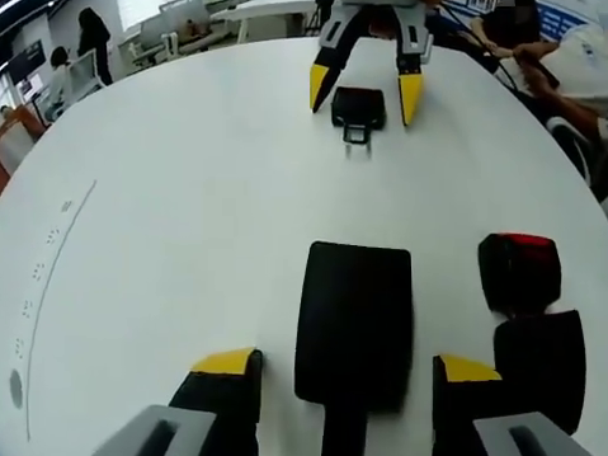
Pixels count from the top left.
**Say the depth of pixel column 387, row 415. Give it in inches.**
4.1 inches

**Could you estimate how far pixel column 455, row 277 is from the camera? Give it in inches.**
5.6 inches

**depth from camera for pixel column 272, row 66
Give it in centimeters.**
36.8 centimeters

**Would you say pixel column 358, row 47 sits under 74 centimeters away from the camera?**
yes

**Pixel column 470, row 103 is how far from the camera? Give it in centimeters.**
27.5 centimeters

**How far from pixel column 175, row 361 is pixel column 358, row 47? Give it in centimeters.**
53.4 centimeters

